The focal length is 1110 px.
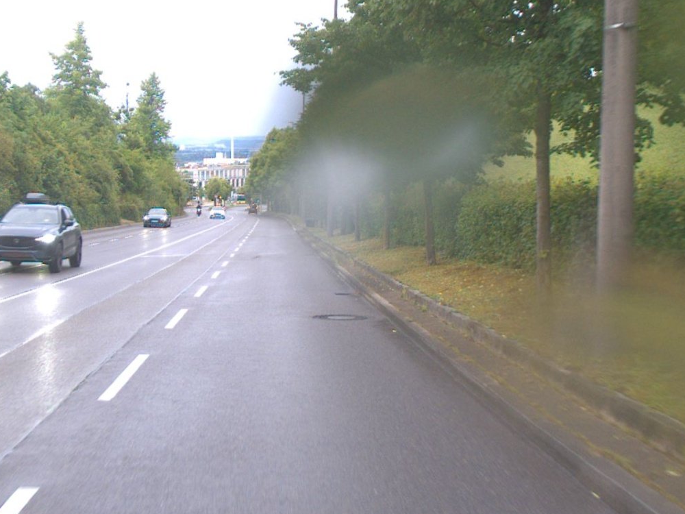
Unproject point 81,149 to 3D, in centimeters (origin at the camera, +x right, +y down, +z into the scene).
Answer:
(-1875, -734, 7827)

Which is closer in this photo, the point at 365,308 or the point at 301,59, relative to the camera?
the point at 365,308

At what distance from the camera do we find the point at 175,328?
1518cm

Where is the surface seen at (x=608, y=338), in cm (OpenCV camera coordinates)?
(216, 63, 916)

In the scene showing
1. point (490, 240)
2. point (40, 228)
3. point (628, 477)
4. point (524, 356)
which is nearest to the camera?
point (628, 477)

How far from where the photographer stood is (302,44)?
22.9 metres

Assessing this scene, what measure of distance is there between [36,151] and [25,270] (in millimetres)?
34444

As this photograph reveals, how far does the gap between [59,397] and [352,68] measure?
13258 mm

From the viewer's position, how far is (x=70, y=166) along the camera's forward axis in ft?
215

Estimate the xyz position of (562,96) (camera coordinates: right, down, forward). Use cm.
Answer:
(242, -169, 1236)

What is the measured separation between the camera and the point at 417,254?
28013 millimetres

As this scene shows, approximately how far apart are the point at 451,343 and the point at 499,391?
3.19 m

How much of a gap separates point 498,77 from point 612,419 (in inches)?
214

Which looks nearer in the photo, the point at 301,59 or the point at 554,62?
the point at 554,62

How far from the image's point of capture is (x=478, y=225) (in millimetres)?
21369

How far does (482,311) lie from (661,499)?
827cm

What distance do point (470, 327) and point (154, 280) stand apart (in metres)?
13.6

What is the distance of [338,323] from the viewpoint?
1629 centimetres

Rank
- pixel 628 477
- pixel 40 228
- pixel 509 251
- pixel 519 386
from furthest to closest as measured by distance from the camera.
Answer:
pixel 40 228 > pixel 509 251 > pixel 519 386 > pixel 628 477

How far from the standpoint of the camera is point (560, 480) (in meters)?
6.79

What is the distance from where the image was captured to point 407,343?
45.4ft

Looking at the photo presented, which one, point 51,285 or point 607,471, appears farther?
point 51,285

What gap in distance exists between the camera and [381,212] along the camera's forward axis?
3968cm
